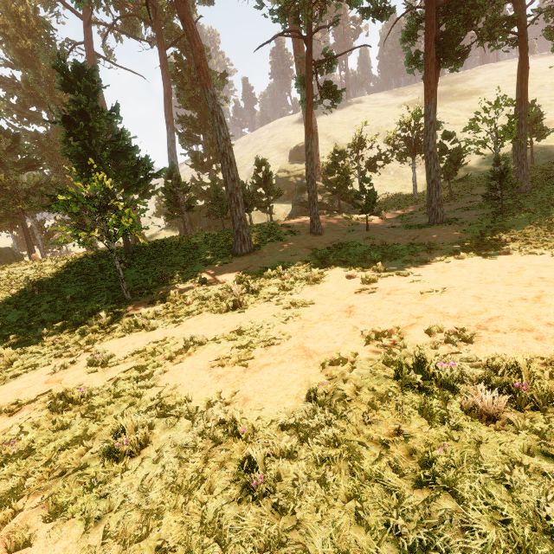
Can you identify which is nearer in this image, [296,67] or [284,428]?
[284,428]

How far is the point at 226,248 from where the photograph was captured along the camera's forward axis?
1747 cm

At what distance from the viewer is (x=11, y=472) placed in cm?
364

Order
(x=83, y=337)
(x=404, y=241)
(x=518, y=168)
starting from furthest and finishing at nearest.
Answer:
(x=518, y=168) → (x=404, y=241) → (x=83, y=337)

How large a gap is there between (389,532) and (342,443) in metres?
0.89

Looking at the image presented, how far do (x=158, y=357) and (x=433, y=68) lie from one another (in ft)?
71.8

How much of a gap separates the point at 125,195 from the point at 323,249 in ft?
42.2

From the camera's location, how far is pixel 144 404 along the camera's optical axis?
4.62 metres

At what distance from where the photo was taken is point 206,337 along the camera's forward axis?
741cm

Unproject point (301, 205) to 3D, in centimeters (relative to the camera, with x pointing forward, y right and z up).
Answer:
(3009, 268, 776)

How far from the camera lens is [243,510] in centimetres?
254

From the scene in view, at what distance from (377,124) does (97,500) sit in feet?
212

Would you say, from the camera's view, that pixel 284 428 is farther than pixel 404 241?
No

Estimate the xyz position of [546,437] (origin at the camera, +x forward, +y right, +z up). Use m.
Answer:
(2.60, 2.53, -1.50)

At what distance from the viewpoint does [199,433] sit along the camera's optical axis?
3680 millimetres

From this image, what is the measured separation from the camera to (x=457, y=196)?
2680cm

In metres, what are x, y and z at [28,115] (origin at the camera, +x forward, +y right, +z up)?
(39.09, -35.00, 22.78)

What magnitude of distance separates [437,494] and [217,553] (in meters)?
1.87

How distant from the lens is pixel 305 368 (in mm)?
4793

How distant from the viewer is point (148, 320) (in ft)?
32.9

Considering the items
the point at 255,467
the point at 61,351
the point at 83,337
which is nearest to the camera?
the point at 255,467

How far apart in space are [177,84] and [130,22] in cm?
1170
